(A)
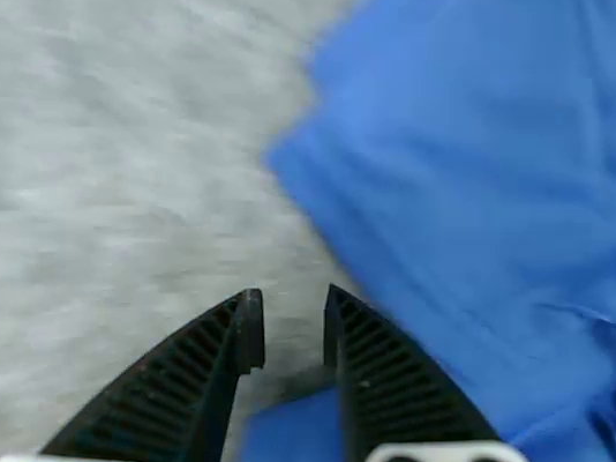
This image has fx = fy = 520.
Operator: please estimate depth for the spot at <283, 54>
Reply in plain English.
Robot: Roughly 181 millimetres from the viewpoint.
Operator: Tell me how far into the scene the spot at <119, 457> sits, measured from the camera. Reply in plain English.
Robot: 79 millimetres from the camera.
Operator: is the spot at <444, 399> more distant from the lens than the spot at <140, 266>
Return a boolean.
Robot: False
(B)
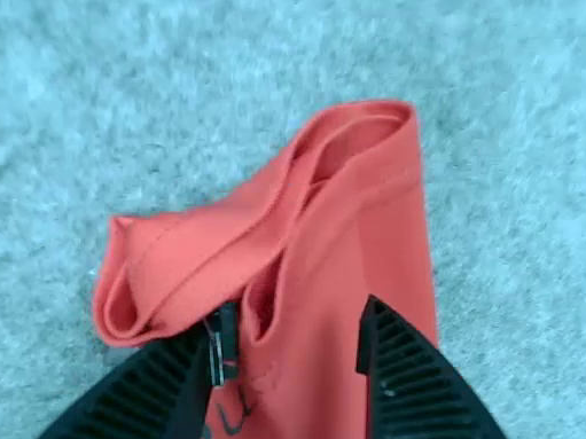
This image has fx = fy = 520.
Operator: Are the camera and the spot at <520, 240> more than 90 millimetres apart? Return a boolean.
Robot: True
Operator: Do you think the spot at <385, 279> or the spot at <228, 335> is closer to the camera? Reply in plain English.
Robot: The closer one is the spot at <228, 335>.
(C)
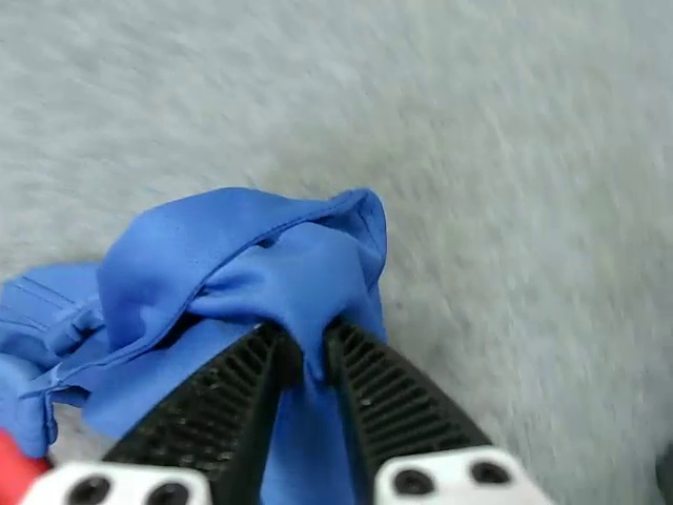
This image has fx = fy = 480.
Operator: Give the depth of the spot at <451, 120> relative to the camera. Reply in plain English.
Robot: The spot at <451, 120> sits about 379 millimetres away.
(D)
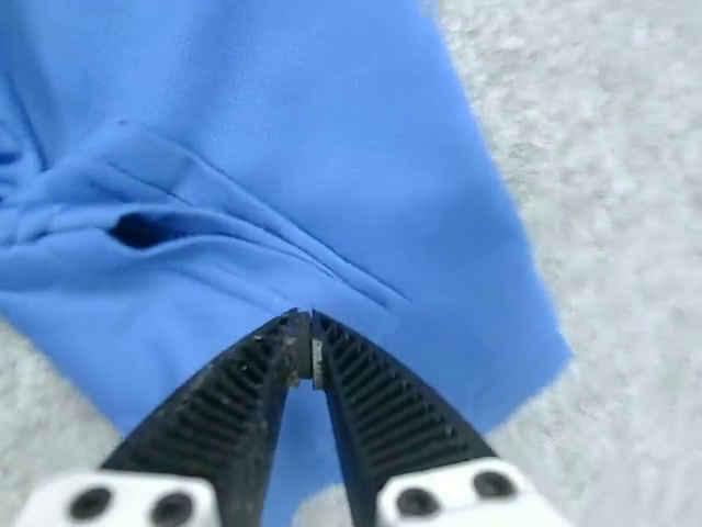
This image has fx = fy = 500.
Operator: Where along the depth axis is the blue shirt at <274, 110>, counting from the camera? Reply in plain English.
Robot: Roughly 140 millimetres.
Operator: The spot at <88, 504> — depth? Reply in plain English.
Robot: It's 73 millimetres away.
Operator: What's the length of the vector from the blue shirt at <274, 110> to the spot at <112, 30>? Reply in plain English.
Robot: Roughly 43 millimetres in a straight line.
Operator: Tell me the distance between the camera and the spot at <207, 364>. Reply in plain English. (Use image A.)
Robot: 104 millimetres from the camera.
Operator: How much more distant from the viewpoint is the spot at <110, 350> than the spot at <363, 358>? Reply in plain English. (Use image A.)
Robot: It's 91 millimetres farther away.
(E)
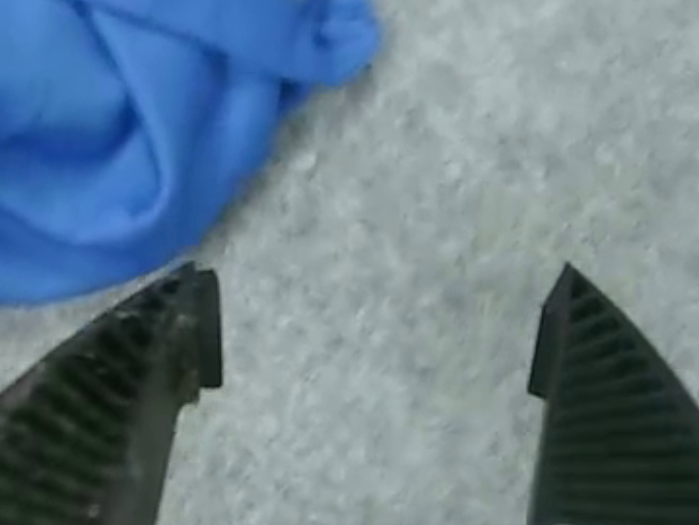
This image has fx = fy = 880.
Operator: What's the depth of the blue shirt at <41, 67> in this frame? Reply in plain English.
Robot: It's roughly 205 millimetres from the lens.
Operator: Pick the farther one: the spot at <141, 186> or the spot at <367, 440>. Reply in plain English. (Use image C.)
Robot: The spot at <141, 186> is the more distant one.
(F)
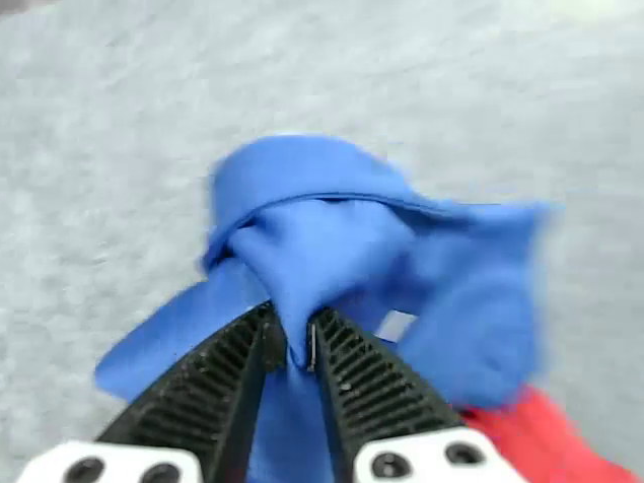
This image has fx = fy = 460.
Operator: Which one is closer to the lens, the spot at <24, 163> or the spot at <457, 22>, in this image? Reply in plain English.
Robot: the spot at <24, 163>
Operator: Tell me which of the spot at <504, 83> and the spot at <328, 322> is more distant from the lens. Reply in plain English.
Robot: My answer is the spot at <504, 83>.
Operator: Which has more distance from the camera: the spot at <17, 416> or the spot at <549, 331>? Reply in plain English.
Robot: Probably the spot at <549, 331>.
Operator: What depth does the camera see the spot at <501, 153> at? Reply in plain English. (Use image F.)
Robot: 264 millimetres, roughly.
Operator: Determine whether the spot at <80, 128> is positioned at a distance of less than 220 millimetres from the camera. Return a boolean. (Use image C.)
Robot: False
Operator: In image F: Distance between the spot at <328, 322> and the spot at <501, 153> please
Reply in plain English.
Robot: Roughly 186 millimetres in a straight line.
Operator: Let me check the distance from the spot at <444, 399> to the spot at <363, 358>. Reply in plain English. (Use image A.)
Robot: ~17 millimetres
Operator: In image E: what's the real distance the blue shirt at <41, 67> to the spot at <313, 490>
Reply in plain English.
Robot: It's about 158 millimetres.
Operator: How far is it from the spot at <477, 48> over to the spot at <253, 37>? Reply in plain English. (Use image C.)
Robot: I'd say 185 millimetres.
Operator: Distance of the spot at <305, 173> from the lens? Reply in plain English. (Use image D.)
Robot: About 147 millimetres from the camera.
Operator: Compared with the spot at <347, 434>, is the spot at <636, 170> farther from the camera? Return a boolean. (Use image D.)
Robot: True
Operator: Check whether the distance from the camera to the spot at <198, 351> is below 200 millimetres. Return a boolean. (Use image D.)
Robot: True
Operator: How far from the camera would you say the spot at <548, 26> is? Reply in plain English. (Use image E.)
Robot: It's roughly 290 millimetres from the lens.
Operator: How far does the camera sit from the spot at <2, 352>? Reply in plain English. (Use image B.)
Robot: Estimated at 134 millimetres.
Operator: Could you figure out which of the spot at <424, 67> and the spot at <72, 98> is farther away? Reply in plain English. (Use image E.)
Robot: The spot at <424, 67> is more distant.
